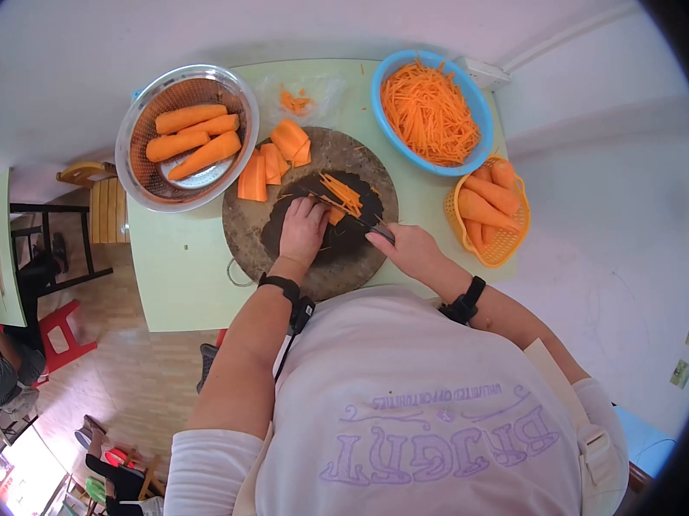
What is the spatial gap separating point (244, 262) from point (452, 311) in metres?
0.376

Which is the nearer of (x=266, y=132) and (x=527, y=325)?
(x=527, y=325)

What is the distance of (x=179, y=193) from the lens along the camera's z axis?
445 millimetres

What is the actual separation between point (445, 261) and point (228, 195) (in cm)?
39.8

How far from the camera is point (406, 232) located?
0.411 m

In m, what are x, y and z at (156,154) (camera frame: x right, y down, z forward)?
(-0.377, -0.211, 0.404)

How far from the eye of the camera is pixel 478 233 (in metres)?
0.573

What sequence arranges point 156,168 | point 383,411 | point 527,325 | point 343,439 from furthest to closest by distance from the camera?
1. point 156,168
2. point 527,325
3. point 383,411
4. point 343,439

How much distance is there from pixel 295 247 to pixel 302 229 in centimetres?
3.3

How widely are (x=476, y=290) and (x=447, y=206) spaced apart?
0.259 m

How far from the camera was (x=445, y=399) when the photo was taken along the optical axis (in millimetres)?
180

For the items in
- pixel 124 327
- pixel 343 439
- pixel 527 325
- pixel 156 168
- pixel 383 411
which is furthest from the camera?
pixel 124 327

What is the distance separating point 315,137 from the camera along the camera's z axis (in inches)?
18.69

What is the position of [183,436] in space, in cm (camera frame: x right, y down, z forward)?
(-13.4, 15.9, 15.8)

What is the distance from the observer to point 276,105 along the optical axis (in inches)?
17.39

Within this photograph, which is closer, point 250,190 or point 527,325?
point 527,325

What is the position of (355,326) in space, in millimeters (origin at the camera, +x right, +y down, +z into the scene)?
(15, 86, 327)

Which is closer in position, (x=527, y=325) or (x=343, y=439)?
(x=343, y=439)

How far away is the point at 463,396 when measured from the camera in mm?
176

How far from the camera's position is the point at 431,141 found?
460 mm

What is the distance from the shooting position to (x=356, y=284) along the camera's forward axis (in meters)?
0.525

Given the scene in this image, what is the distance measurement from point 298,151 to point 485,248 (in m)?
0.488

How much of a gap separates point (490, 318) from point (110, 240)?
127.1cm
